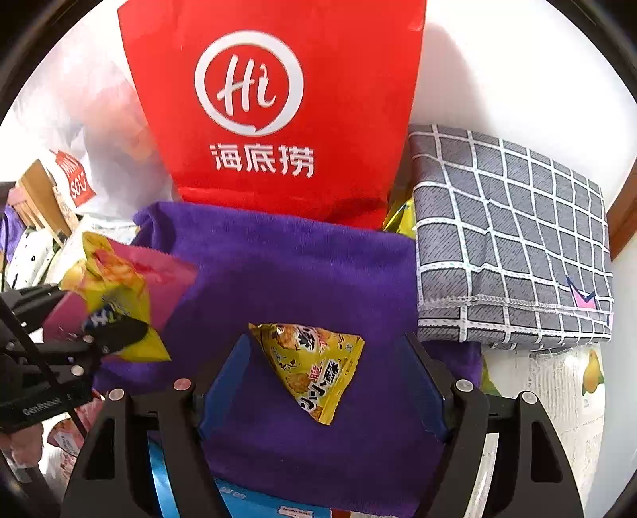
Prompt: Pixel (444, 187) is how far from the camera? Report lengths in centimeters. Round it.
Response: It's 19 centimeters away.

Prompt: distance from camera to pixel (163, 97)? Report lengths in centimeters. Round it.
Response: The depth is 13 centimeters.

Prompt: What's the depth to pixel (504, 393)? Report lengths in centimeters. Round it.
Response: The depth is 16 centimeters.

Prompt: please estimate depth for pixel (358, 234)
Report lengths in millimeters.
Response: 209 millimeters, roughly.

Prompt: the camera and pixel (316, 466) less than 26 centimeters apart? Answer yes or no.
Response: Yes

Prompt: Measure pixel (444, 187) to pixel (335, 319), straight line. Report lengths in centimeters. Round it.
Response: I get 15 centimeters.

